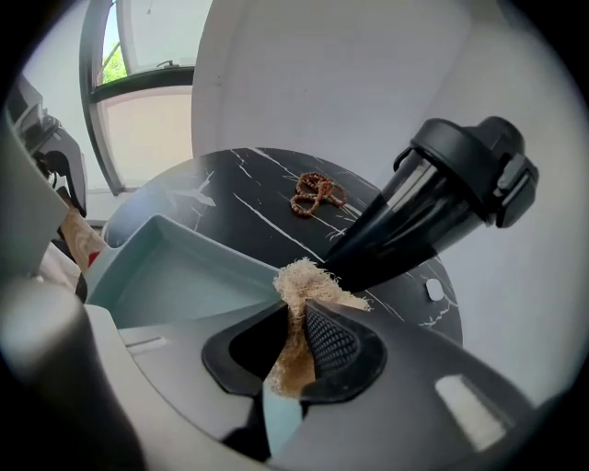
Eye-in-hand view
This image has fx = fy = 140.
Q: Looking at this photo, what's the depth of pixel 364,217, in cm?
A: About 13.0 centimeters.
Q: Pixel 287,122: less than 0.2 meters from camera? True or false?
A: false
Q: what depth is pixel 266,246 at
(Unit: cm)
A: Around 17.4 centimeters.
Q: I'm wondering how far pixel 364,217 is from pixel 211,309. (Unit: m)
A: It comes to 0.174 meters.
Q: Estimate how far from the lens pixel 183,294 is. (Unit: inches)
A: Its depth is about 4.2 inches.
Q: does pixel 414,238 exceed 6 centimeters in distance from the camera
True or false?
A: true
